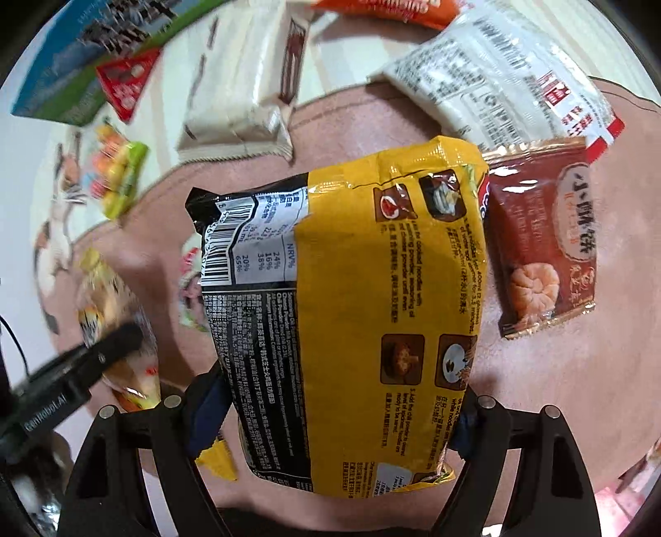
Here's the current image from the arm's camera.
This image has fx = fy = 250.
Q1. Please determine whether the spot at (400, 101) is closer to the camera than the spot at (337, 279). (yes/no)
A1. no

Q2. Does the spot at (335, 467) appear deeper in the image than the spot at (450, 109)? (yes/no)
A2. no

Q3. What depth does the camera see the spot at (356, 281) at (millimetres)? Just the number.
A3. 71

Q4. Estimate, in the real 3D scene, the distance from the spot at (450, 109) to the spot at (296, 478). (in millimetres) Just the number.
A4. 217

Q5. Estimate how far from the lens the spot at (321, 251) is. (in millimetres) Just the number.
A5. 73

Q6. At what distance from the camera does the spot at (296, 478) appear (millimetres)? Just the number.
A6. 81

Q7. If you measured straight from the spot at (335, 467) to the spot at (400, 101) with a ruler, what would you get (millimetres)? Just the number.
A7. 214

